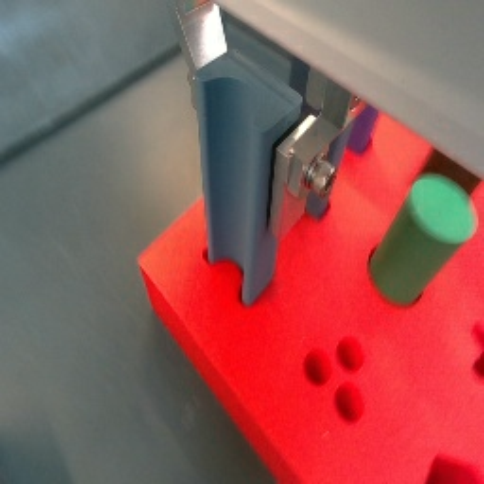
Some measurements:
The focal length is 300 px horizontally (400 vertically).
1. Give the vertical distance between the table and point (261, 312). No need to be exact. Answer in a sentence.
It's 49 millimeters up.
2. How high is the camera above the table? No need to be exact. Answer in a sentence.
The camera is at 207 millimeters.
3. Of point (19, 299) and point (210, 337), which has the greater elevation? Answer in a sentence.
Point (210, 337) is higher.
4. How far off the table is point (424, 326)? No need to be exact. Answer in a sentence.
Its height is 49 millimeters.
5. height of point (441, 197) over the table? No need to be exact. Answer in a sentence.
Its height is 99 millimeters.
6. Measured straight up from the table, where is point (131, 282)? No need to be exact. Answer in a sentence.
It's 0 millimeters up.
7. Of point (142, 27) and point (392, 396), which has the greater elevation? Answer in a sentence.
It's point (392, 396).
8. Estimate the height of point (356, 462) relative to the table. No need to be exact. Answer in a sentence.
It's 50 millimeters up.
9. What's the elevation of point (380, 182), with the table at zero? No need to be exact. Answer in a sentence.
It's 49 millimeters up.
